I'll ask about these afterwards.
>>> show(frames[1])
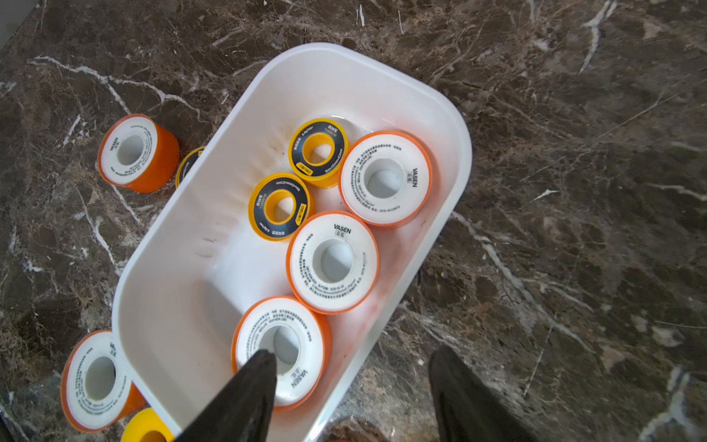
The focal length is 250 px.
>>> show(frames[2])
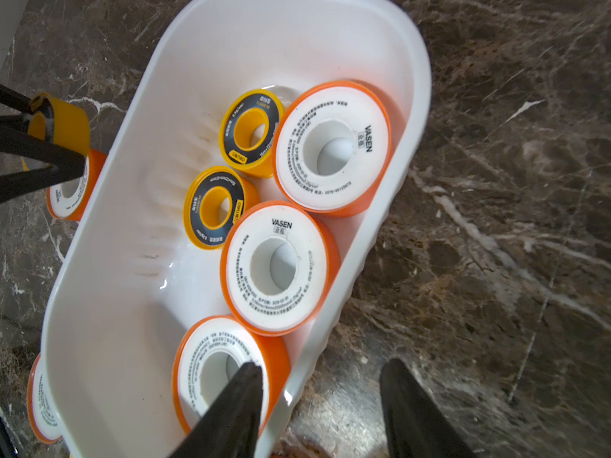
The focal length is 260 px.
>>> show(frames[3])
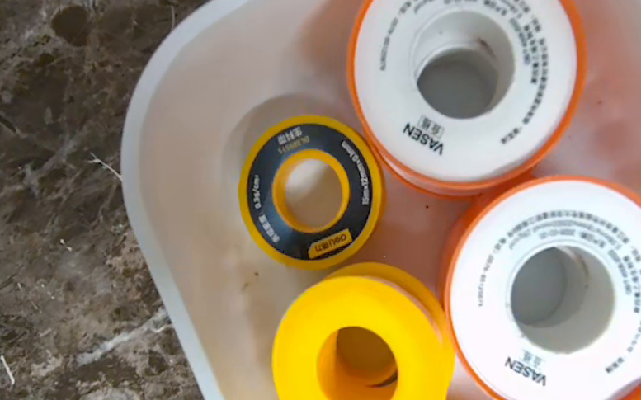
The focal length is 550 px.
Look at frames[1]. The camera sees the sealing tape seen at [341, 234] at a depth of 189 mm.
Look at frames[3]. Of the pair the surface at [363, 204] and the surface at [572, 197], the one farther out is the surface at [363, 204].
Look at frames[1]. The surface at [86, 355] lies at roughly 211 mm from the camera.
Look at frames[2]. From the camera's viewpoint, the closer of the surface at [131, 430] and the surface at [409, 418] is the surface at [409, 418].
